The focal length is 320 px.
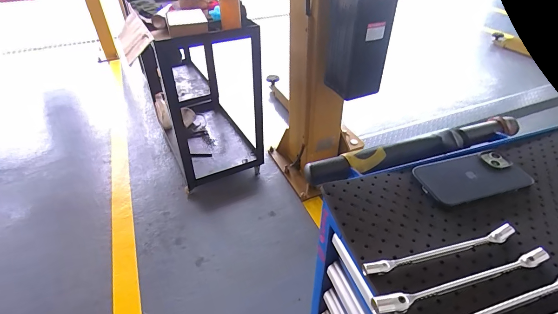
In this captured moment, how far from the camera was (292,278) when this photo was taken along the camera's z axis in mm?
1393

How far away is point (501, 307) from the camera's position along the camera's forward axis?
11.66 inches

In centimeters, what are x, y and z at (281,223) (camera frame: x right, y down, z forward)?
(1.1, 34.2, 164.0)

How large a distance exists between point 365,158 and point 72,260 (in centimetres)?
169.7

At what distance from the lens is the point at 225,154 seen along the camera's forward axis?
6.702 ft

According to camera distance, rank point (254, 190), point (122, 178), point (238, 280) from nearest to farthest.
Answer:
point (238, 280) < point (254, 190) < point (122, 178)

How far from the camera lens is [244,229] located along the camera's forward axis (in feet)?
5.246

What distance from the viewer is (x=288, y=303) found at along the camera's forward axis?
4.445 ft

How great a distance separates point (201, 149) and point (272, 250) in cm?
87.6

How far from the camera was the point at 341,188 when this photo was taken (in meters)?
0.418

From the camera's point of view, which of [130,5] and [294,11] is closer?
[294,11]

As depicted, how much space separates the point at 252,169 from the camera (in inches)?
74.69

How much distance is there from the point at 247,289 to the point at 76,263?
0.908 metres

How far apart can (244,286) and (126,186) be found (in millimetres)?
1016

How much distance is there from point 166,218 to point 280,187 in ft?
2.099

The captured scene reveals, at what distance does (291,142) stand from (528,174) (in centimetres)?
153.3

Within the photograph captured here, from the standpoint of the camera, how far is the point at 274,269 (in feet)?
4.719

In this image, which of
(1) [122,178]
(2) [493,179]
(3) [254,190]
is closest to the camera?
(2) [493,179]

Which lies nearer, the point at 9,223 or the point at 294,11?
the point at 294,11

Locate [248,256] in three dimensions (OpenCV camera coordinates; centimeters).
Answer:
(-14.2, 46.3, 149.3)

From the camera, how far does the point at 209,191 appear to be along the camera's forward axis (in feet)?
5.902

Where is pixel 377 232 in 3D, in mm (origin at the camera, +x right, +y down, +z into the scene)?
(116, 89, 376)

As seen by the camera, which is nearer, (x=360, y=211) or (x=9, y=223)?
(x=360, y=211)
